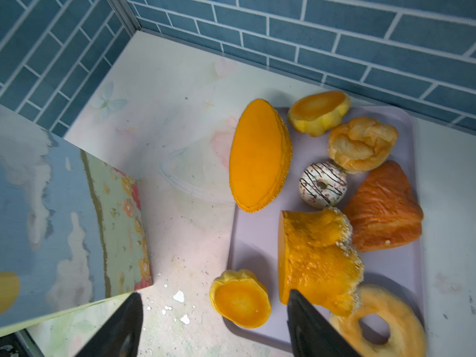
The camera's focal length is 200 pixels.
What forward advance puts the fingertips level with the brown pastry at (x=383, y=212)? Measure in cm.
About 16.6cm.

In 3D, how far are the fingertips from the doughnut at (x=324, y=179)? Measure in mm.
The fingertips are 295mm from the doughnut at (x=324, y=179).

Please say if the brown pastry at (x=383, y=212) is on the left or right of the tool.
Confirmed: right.

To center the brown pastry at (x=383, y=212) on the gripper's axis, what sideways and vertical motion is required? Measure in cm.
It's 23.7cm to the right and 6.4cm down in the gripper's frame.

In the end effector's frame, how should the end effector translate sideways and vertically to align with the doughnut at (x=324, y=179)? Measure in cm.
The in-plane displacement from the gripper axis to the doughnut at (x=324, y=179) amounts to 18.3cm to the right and 4.6cm down.

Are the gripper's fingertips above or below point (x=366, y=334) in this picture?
The gripper's fingertips appear above point (x=366, y=334) in the picture.

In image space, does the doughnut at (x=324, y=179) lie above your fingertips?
Yes.

